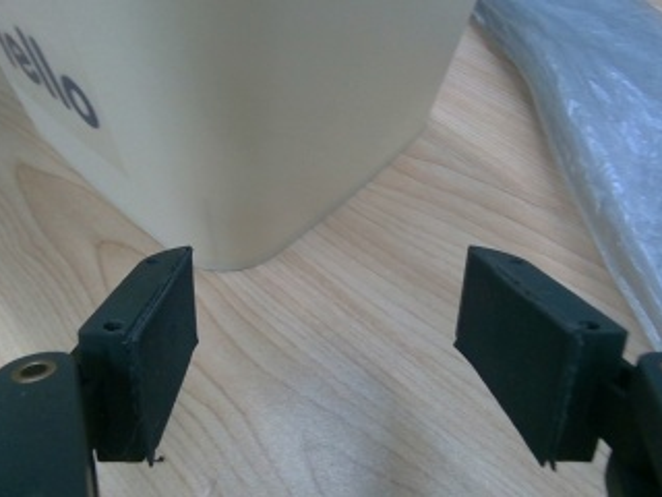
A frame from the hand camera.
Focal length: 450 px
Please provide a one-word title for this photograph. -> Gripper
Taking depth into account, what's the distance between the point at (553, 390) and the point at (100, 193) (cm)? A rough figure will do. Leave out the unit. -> 16
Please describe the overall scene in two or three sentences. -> Two dark gripper fingers extend into the view from the lower left and lower right, with an open gap between them. Behind them stands a cream-coloured container with rounded corners and partly visible dark lettering. Crumpled, translucent plastic material lies along the right side of the pale, wood-grained surface.
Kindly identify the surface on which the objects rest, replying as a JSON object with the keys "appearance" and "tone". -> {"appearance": "wood grain", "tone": "light"}
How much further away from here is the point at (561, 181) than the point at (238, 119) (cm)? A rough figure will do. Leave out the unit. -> 9
